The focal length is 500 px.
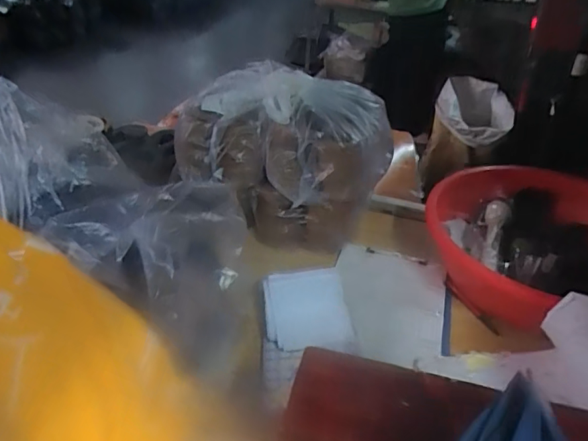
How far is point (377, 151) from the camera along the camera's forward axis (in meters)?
0.936

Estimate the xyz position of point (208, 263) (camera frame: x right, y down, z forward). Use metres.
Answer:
(-0.126, 0.063, 0.735)

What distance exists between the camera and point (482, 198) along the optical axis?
1.025 metres

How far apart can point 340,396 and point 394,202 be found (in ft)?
2.560

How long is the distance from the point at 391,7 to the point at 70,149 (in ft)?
6.912

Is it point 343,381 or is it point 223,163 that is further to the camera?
point 223,163

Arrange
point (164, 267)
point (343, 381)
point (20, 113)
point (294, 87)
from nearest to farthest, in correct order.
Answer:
1. point (343, 381)
2. point (164, 267)
3. point (20, 113)
4. point (294, 87)

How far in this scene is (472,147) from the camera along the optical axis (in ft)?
7.365

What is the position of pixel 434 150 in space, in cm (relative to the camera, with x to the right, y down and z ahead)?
(69.1, -34.3, 244.8)

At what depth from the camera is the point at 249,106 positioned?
913mm

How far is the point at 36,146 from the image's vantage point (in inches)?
32.23

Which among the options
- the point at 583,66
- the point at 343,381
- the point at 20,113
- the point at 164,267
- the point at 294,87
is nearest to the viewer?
the point at 343,381

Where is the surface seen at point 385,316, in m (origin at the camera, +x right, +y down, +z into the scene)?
(0.153, 0.161, 0.839)

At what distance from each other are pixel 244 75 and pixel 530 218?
0.659 meters

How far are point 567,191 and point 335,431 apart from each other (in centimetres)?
78.2

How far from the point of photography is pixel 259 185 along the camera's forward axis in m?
0.932

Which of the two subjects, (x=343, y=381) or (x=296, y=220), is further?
(x=296, y=220)

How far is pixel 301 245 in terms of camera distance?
97.7 cm

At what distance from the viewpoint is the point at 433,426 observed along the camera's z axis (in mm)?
415

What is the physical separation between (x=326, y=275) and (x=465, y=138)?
64.94 inches

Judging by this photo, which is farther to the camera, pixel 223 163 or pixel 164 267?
pixel 223 163

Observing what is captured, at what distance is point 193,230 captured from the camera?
0.692 m

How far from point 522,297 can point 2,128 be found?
2.737 feet
